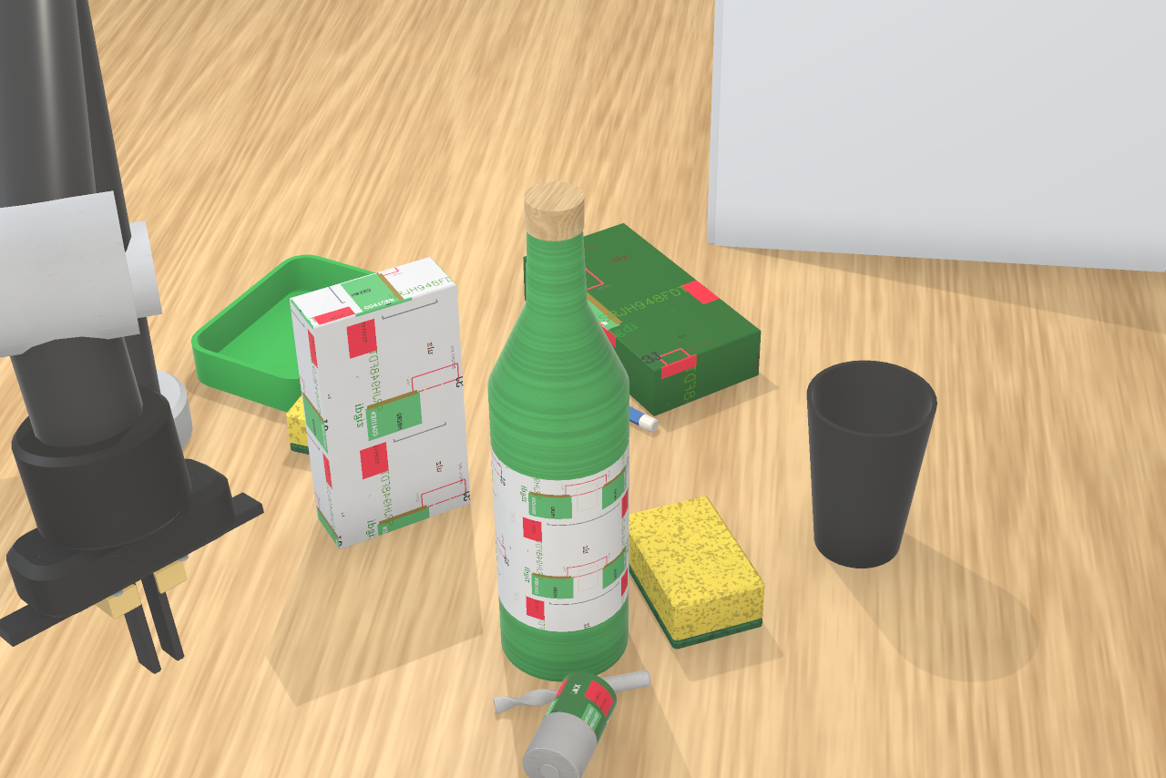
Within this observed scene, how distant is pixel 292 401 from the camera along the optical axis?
4.099ft

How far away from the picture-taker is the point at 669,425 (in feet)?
4.07

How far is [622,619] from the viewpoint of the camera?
41.08 inches

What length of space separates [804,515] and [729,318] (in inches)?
7.00

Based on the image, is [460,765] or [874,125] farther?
[874,125]

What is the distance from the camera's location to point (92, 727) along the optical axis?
101.8cm

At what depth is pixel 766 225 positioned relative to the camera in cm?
141.2

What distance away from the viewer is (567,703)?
3.228 feet

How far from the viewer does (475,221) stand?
1.46m

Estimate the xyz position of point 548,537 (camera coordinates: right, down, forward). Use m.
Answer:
(-0.019, 0.081, 0.978)

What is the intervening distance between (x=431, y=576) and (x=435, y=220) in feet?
1.41

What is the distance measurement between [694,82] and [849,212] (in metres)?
0.32

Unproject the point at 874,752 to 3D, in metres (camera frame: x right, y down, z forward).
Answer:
(0.161, 0.201, 0.996)

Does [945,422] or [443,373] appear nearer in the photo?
[443,373]

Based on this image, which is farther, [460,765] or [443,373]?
[443,373]

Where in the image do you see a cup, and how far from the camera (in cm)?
(864, 464), 105.9 cm

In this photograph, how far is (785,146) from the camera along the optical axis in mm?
1369

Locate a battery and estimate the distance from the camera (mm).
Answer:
[570,728], 970 mm

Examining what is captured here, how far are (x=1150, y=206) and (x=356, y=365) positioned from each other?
25.41 inches
